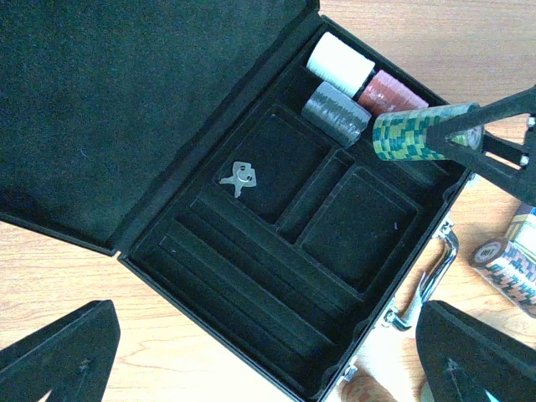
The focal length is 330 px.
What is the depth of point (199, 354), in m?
0.290
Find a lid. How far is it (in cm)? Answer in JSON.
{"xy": [110, 85], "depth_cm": 19.3}
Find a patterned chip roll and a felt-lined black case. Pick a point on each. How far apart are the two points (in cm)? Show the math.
Patterned chip roll: at (497, 260), depth ≈ 28.4 cm
Felt-lined black case: at (135, 100), depth ≈ 21.3 cm
Offset in the image plane ≈ 31.2 cm
Depth offset = 28.4 - 21.3 = 7.1 cm
Total distance = √(offset in the image plane² + depth offset²) = √(31.2² + 7.1²) = 32.0 cm
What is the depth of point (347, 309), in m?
0.283
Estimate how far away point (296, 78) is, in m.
0.312
